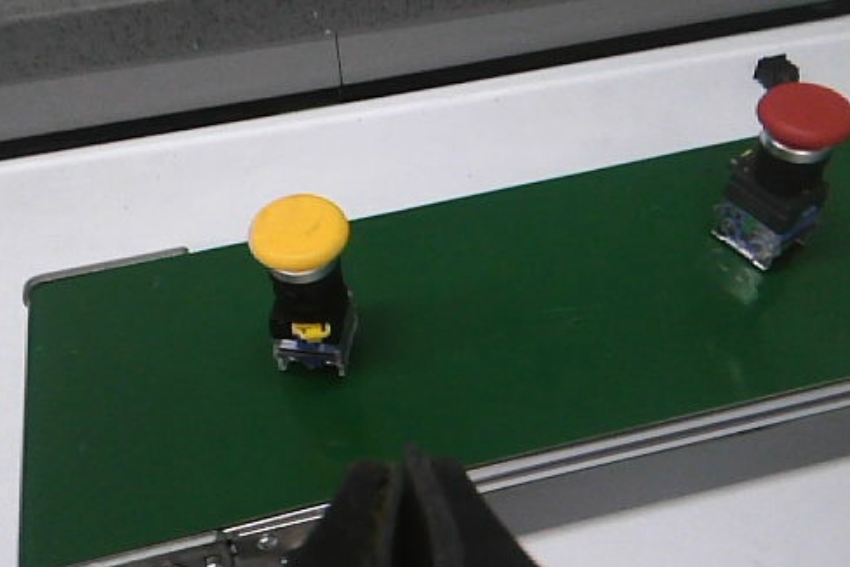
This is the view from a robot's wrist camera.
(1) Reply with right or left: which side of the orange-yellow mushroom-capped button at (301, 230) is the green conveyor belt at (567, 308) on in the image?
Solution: Right.
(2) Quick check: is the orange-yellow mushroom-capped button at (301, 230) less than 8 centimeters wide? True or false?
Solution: True.
